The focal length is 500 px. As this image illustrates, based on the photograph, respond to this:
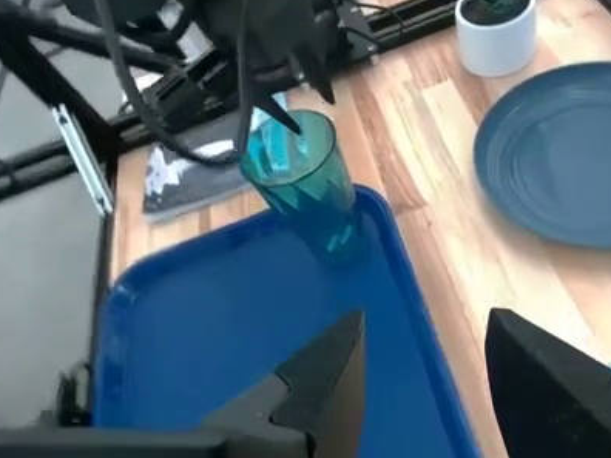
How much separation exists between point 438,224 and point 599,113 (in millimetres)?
230

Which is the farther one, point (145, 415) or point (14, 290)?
point (14, 290)

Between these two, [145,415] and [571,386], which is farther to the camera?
[145,415]

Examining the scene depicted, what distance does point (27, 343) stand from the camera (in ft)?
6.49

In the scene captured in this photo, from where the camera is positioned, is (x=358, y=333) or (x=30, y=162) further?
(x=30, y=162)

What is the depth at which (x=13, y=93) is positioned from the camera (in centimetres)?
312.7

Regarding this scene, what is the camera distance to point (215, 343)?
21.75 inches

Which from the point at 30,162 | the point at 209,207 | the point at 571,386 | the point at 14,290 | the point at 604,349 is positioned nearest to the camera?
the point at 571,386

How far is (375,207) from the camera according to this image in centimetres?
56.1

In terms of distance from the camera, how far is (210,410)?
0.51 metres

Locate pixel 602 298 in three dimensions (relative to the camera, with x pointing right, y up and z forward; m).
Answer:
(0.274, -0.064, 0.424)

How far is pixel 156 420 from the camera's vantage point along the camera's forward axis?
52.5cm

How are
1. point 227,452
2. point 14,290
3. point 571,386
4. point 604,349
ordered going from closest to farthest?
point 227,452
point 571,386
point 604,349
point 14,290

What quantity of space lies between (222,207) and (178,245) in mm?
81

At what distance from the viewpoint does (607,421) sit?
0.181 ft

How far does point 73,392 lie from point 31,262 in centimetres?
186.0

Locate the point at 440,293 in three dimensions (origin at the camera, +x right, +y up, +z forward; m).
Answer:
(0.137, -0.065, 0.488)

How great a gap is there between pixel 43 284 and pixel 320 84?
79.45 inches

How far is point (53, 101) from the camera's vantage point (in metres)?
0.74

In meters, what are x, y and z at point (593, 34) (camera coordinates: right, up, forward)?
(0.376, 0.256, 0.613)

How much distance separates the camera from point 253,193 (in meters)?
0.67

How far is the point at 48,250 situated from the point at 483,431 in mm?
2181

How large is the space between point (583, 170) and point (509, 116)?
10.8 centimetres
